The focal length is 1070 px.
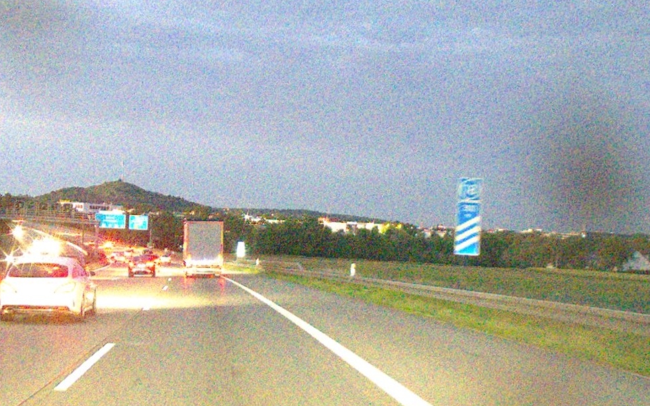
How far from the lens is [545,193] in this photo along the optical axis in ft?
104

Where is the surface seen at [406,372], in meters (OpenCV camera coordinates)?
(1.10, 2.17, 14.38)

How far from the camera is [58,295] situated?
844 inches

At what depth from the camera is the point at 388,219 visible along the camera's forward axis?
32.1m

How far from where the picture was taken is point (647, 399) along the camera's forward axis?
12169mm

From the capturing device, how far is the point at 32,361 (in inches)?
593

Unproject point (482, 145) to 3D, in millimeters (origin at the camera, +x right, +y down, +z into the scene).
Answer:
(4610, -1616, 31985)

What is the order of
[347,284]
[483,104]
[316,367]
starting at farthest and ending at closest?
[347,284], [483,104], [316,367]

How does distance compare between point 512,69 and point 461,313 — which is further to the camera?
point 512,69

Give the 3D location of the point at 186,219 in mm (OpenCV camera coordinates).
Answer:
(-9417, 1073, 72578)

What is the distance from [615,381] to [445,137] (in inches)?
729

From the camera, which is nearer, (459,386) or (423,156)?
(459,386)

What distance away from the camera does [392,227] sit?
3204 centimetres

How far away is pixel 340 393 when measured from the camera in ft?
39.7

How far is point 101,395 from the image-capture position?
11.7 metres

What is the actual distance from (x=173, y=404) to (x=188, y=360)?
471 cm

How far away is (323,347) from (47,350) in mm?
4618

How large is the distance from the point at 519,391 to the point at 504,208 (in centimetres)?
1948

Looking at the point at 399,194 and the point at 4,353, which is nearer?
the point at 4,353

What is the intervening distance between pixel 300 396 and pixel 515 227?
21.0 m

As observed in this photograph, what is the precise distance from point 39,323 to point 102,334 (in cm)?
369

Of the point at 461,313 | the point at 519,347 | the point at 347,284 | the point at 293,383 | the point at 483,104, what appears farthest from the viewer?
the point at 347,284

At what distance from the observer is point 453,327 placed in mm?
24108
